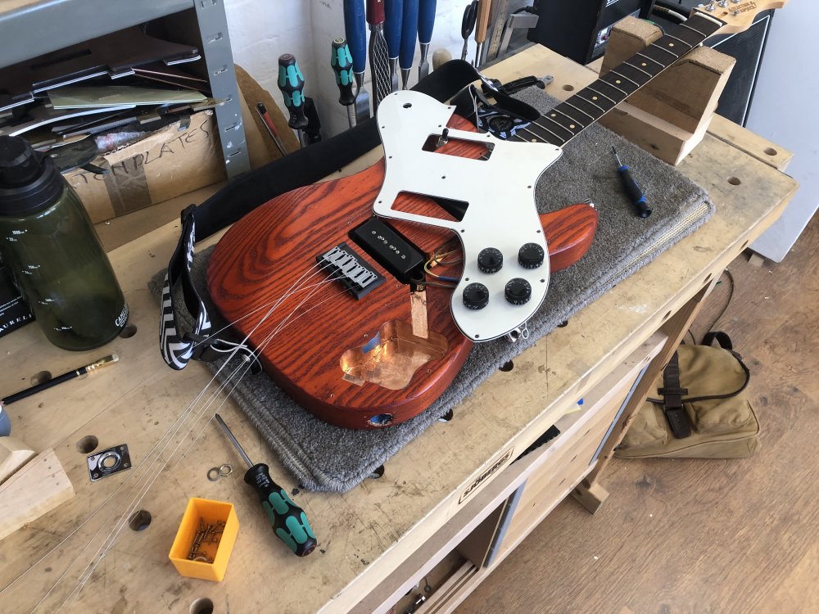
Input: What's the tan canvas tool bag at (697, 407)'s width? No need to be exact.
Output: Approximately 0.29 m.
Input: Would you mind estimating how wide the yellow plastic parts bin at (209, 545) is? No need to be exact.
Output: It measures about 0.06 m.
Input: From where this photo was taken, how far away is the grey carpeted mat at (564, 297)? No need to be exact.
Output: It's 1.17 m away.
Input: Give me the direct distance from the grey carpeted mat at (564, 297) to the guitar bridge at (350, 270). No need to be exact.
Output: Straight line: 0.26 m.
